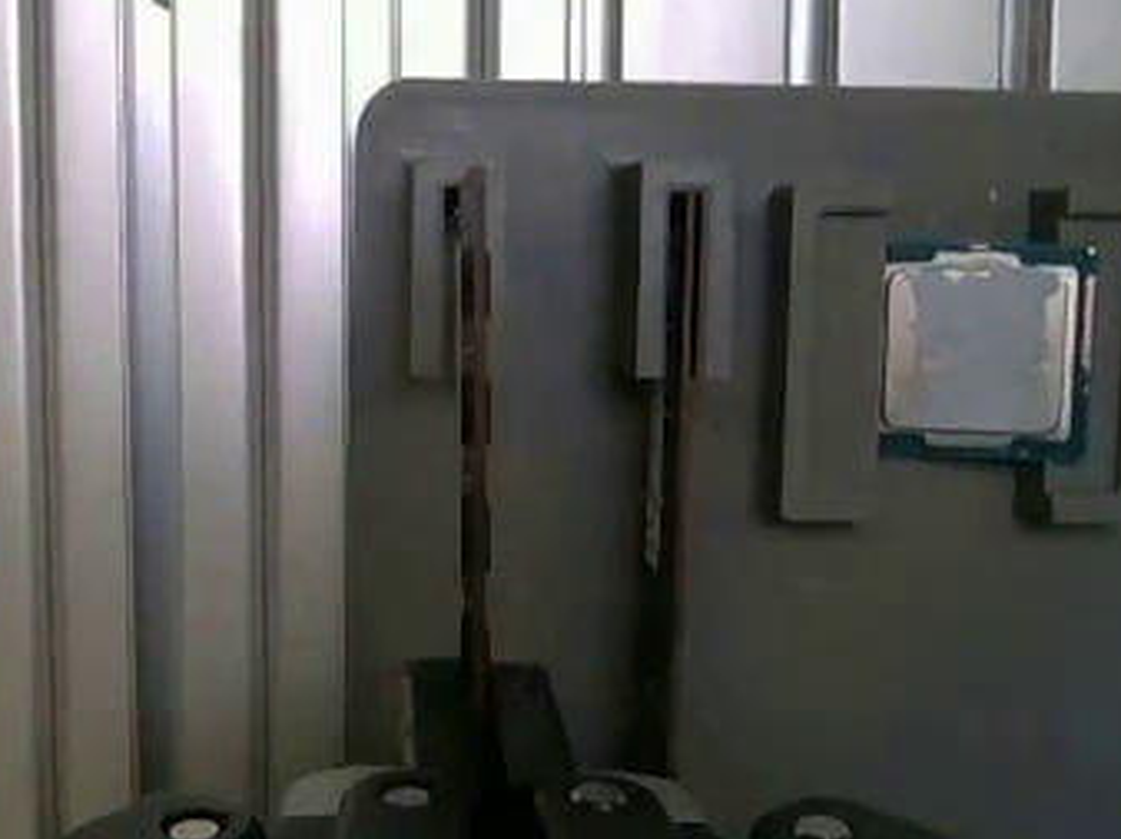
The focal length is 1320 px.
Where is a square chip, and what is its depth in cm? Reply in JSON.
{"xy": [983, 320], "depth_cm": 22.0}
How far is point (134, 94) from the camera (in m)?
0.23
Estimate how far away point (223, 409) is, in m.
0.24
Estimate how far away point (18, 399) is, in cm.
23.5
